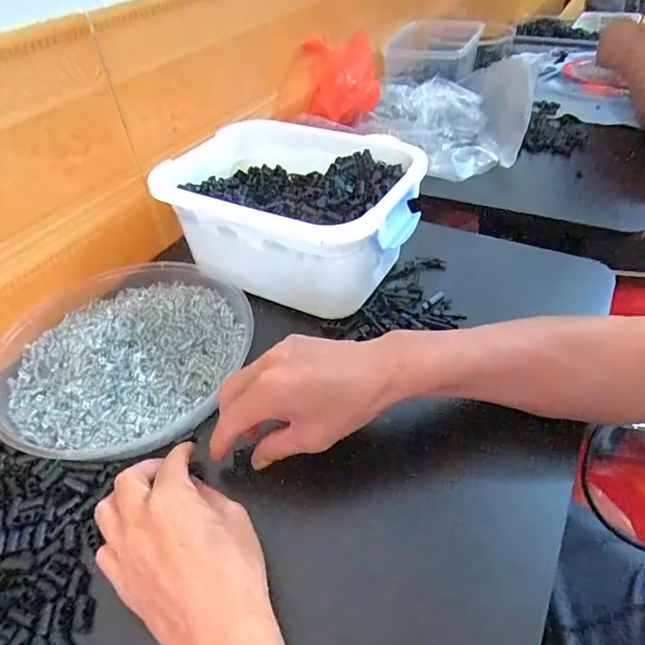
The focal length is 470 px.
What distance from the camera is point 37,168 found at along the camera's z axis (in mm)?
441

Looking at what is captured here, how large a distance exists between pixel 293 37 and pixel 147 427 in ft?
2.160

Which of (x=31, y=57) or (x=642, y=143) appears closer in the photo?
(x=31, y=57)

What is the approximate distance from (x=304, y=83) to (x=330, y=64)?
6.8 cm

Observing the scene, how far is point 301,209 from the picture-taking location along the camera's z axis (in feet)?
1.617

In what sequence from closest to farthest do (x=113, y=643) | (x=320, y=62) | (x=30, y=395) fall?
(x=113, y=643), (x=30, y=395), (x=320, y=62)

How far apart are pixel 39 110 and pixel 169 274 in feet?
0.626

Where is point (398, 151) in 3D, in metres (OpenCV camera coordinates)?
(0.080, -0.180, 0.500)

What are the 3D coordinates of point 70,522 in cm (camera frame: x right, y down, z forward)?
(-18.0, 14.3, 33.9)

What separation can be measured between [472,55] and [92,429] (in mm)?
1116

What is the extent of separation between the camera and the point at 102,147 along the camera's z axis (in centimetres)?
49.1

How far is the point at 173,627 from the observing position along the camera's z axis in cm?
26.1

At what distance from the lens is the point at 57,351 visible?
1.472 ft

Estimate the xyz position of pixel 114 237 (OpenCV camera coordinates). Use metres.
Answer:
(-0.229, -0.094, 0.523)

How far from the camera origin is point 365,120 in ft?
2.647

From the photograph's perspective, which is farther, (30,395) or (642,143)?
(642,143)

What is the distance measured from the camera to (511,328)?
367 millimetres

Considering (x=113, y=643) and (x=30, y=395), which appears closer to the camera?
(x=113, y=643)

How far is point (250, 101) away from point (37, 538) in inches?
23.72

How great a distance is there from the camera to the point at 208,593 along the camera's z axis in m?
0.256

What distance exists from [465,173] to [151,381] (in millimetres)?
487

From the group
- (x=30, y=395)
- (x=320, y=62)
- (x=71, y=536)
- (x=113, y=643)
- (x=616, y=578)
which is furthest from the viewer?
(x=320, y=62)

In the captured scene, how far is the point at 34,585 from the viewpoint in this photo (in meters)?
0.308
